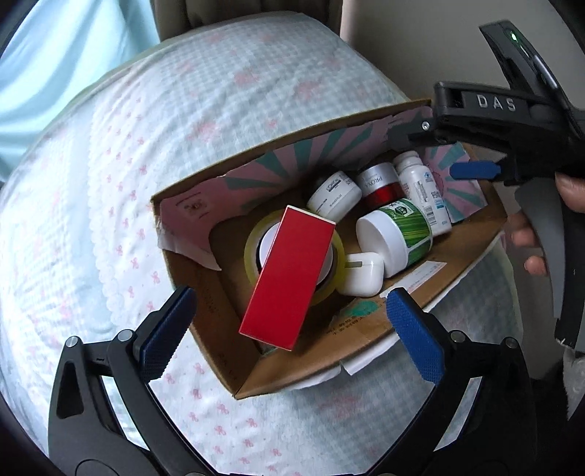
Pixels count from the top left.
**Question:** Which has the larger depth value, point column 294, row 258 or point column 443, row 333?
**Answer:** Point column 294, row 258

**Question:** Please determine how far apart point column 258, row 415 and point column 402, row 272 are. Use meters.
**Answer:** 0.231 meters

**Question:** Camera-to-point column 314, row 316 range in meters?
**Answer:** 0.223 meters

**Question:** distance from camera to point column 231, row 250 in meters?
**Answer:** 0.240 meters

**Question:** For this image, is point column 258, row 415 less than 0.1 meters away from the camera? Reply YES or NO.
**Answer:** NO

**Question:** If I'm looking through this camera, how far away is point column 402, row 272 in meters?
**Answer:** 0.208 meters

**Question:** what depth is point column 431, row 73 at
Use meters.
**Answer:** 0.375 meters

